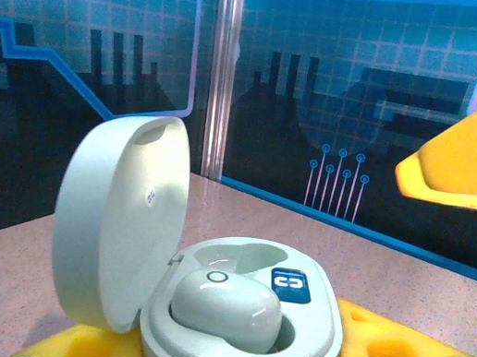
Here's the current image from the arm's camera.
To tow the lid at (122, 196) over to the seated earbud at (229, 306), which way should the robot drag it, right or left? Right
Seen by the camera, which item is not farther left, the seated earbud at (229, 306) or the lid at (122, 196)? The seated earbud
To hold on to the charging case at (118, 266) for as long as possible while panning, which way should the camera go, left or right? Left
